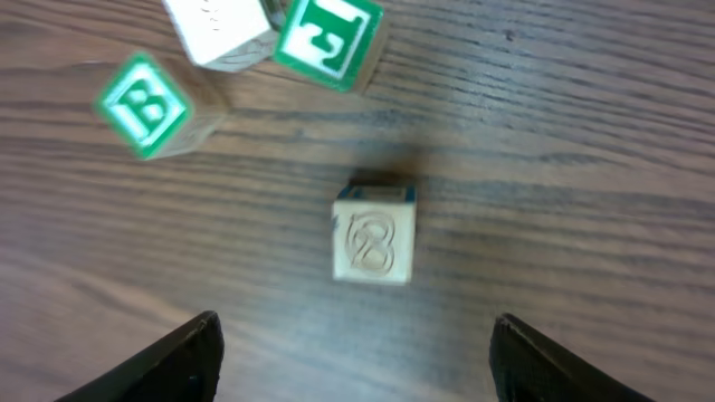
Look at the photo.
Query: is the gripper right of the wooden block @ (227,28)
Return a boolean.
Result: True
Query: How far are the fingers' ends from the green-faced block @ (333,34)? (in meters) Tell me briefly.
Result: Something like 0.091 m.
Query: on the wrist cam picture how far up or down is the wooden block @ (227,28) from where the fingers aim
(in meters) Tell me briefly.
Result: Nudge it 0.073 m up.
Query: How far forward along the gripper's pointing direction does the wooden block @ (227,28) sit relative to the gripper's fingertips? (in meters) Tell me briefly.
Result: Around 0.063 m forward.
